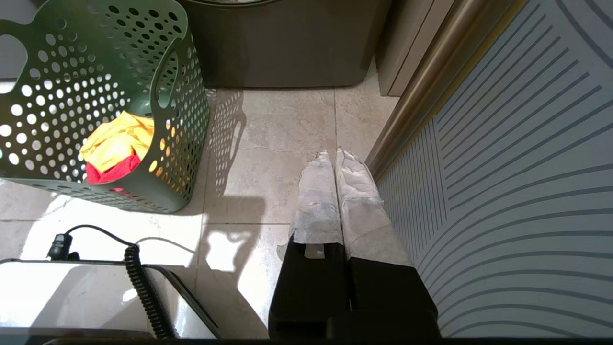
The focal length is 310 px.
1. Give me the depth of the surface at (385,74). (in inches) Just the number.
31.6
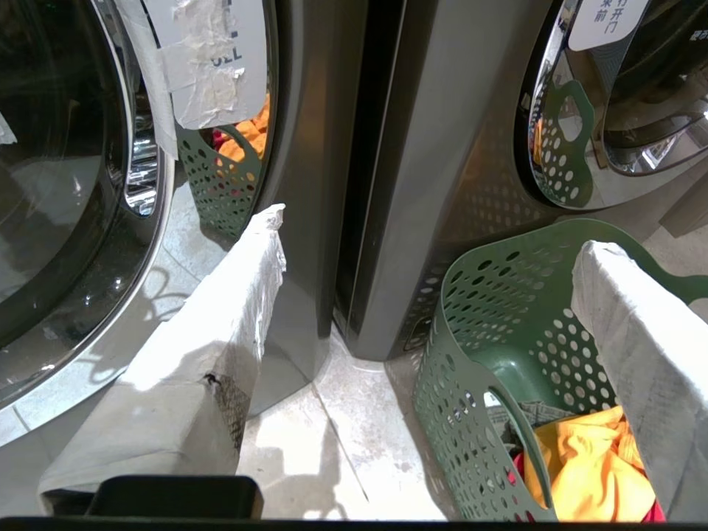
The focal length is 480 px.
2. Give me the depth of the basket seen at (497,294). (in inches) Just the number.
22.6
